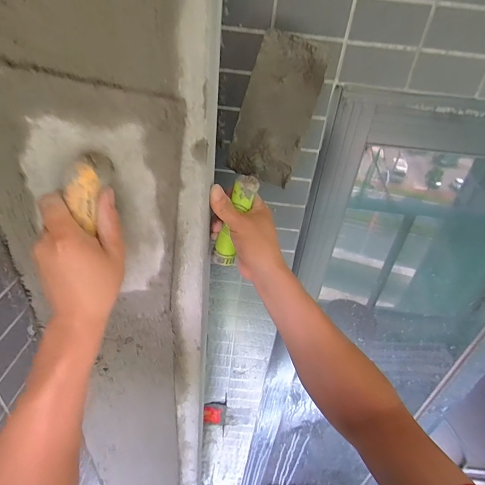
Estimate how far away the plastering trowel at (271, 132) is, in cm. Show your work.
Opposite edges: (300, 36), (227, 264)
Actual size ≈ 32.2 cm
Size in the image = √((300 - 227)² + (264 - 36)²) = 239 px
Focal length ≈ 310 px
Depth = focal length × actual size / size in the image = 310 × 32.2 / 239 = 41.8 cm
